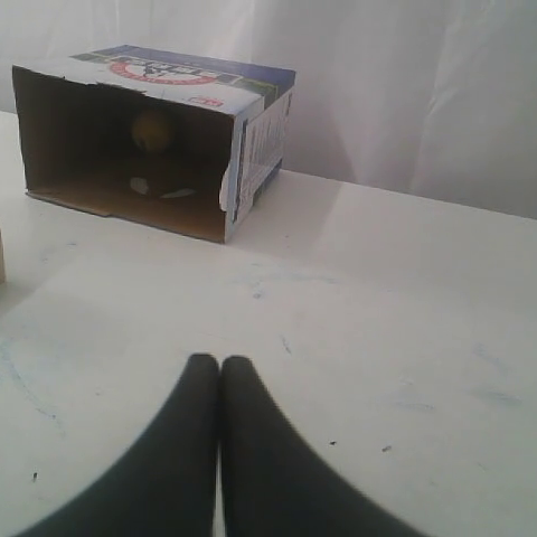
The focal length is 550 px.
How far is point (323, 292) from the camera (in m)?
0.495
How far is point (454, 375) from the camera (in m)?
0.414
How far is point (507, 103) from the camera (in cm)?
68.9
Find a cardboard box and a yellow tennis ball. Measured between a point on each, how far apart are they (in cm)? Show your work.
Cardboard box: pixel (83, 103), depth ≈ 66.9 cm
Yellow tennis ball: pixel (153, 128), depth ≈ 72.5 cm
Offset in the image plane ≈ 8.0 cm
Depth offset = 72.5 - 66.9 = 5.6 cm
Straight-line distance = √(offset in the image plane² + depth offset²) = √(8.0² + 5.6²) = 9.8 cm
